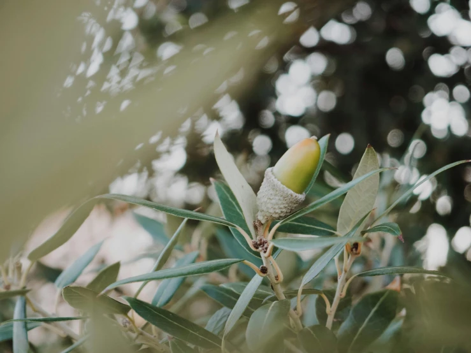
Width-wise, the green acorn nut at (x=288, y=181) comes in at 0.013m.
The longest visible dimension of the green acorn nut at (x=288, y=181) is 0.029m.
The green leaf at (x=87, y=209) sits 0.202m from the camera.
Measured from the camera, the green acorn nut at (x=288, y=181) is 0.180m away.
